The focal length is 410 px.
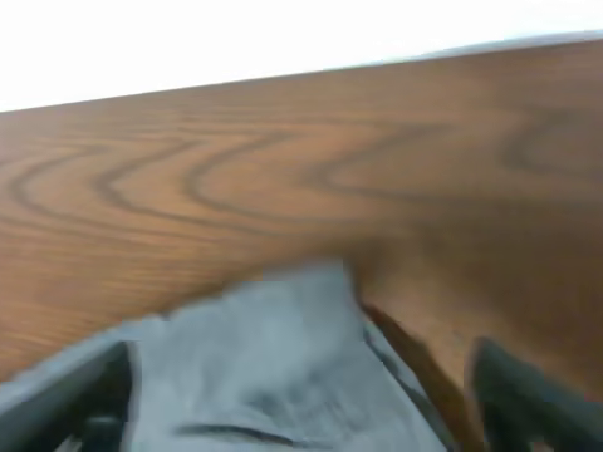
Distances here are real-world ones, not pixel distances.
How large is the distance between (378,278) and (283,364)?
0.254 feet

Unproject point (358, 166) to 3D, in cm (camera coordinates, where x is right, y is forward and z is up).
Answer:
(4.0, 28.6, 4.2)

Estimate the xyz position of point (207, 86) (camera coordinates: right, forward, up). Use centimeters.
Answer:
(-8.5, 36.8, 12.7)

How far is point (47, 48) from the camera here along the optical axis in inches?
13.87

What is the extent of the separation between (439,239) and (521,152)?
7.6 cm

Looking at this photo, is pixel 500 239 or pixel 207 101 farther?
pixel 207 101

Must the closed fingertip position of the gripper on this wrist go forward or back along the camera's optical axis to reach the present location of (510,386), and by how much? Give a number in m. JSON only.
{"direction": "back", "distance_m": 0.022}

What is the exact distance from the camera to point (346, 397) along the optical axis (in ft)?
0.73

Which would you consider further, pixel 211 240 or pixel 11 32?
pixel 11 32

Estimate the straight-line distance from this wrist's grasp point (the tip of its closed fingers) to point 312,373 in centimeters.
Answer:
14.8

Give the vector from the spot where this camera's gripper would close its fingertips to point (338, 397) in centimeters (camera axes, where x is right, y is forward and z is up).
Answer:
(2.1, 12.9, -6.0)

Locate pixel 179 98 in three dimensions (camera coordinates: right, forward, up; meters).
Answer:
(-0.113, 0.374, 0.118)

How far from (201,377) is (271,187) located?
0.454ft

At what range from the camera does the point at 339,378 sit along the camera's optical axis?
0.749ft

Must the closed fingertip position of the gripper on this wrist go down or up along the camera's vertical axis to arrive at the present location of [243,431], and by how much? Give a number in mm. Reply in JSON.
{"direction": "down", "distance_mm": 83}

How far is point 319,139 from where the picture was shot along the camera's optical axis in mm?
305

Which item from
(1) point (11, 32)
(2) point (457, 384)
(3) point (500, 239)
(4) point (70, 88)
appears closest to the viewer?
(2) point (457, 384)

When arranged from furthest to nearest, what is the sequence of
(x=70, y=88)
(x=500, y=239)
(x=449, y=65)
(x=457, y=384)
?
(x=70, y=88), (x=449, y=65), (x=500, y=239), (x=457, y=384)

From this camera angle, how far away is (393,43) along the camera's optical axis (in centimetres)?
29.6

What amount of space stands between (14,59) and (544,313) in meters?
0.47

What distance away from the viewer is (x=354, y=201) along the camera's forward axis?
277 millimetres

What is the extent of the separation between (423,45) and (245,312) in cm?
22.7

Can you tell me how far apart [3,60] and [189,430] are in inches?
14.71

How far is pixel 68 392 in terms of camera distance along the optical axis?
0.07 metres

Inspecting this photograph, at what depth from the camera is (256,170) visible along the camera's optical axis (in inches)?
12.33

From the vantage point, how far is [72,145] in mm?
397
